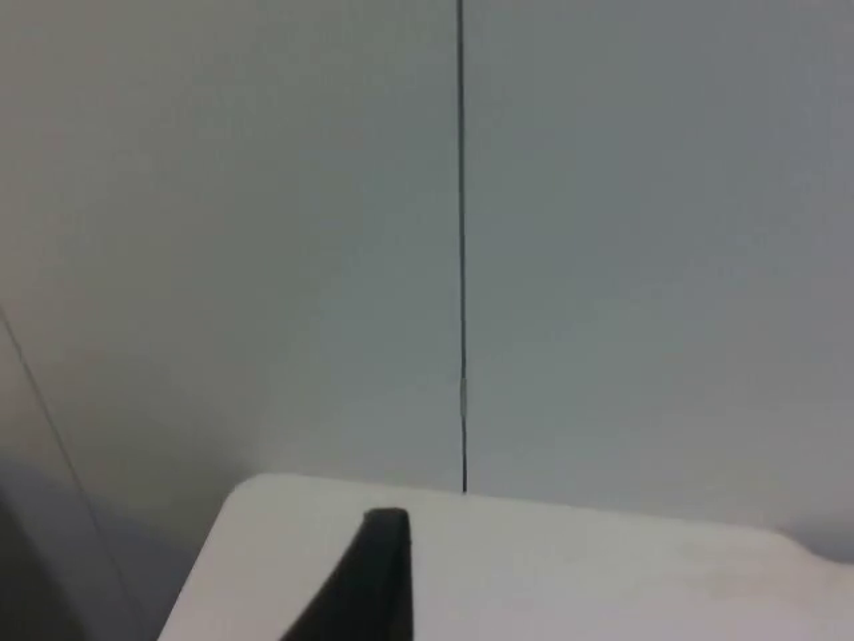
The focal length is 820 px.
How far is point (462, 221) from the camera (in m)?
0.57
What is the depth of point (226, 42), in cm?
51.1
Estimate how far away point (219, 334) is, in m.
0.68
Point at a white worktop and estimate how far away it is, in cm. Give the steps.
Location: (602, 569)
Opposite edges: (199, 558), (819, 558)
Size in the image = 819 - 199 = 620 px
True size ≈ 52.7 cm
Distance = focal length × true size / size in the image = 820 × 52.7 / 620 = 69.7 cm
